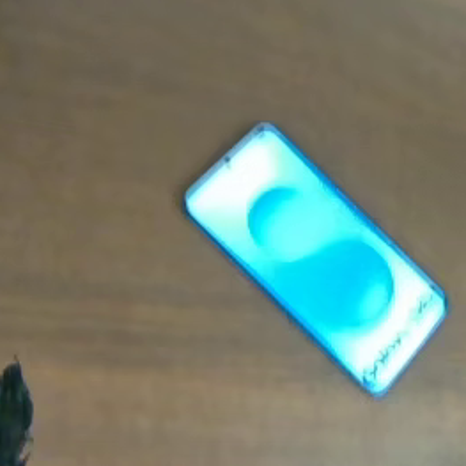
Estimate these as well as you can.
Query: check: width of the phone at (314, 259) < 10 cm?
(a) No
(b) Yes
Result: b
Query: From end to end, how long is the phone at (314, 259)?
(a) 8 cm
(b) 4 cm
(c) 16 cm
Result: c
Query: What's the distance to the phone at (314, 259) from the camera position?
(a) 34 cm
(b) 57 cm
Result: a
